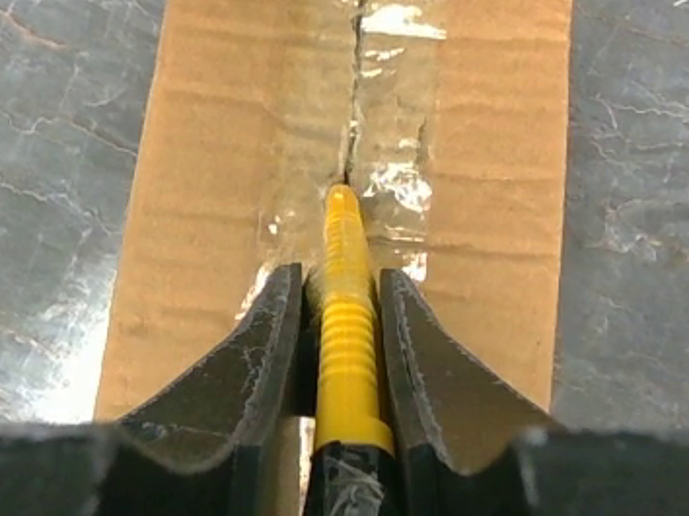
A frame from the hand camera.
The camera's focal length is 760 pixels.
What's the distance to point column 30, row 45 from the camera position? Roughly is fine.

The camera is 34 cm from point column 30, row 45.

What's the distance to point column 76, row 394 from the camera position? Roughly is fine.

The camera is 33 cm from point column 76, row 394.

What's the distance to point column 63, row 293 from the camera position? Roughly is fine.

The camera is 33 cm from point column 63, row 293.

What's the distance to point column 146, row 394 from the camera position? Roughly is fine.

The camera is 19 cm from point column 146, row 394.

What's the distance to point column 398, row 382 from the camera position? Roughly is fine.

The camera is 9 cm from point column 398, row 382.

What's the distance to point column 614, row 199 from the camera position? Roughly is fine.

The camera is 33 cm from point column 614, row 199.

